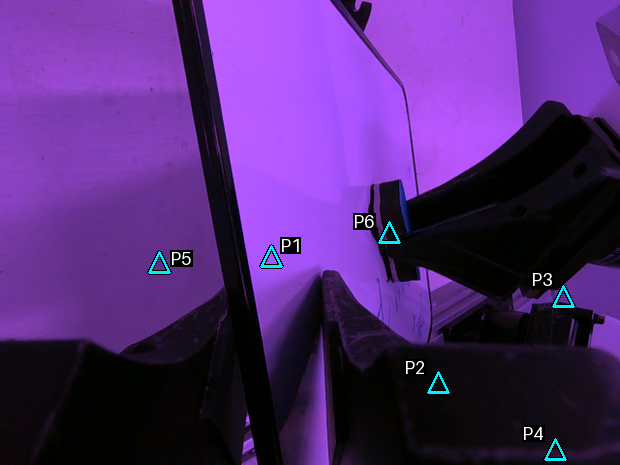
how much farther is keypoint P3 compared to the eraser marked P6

20.5 inches

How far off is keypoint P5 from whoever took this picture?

11.0 inches

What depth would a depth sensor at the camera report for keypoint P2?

1.3 inches

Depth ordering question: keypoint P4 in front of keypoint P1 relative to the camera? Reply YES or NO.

YES

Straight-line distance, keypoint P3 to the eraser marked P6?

28.1 inches

